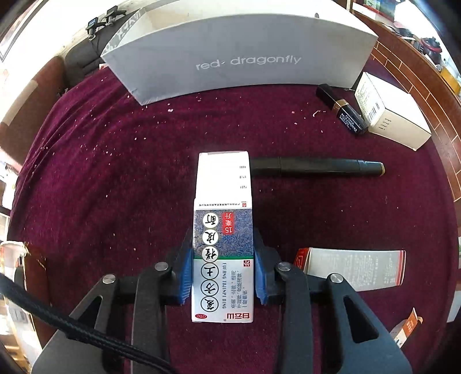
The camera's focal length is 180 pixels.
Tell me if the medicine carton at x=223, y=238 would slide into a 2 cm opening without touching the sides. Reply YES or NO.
NO.

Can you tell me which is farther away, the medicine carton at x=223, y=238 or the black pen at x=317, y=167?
The more distant is the black pen.

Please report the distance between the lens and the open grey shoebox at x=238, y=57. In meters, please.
Its depth is about 0.136 m.

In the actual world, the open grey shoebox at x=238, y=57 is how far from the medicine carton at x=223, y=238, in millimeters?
Best guess: 160 mm.

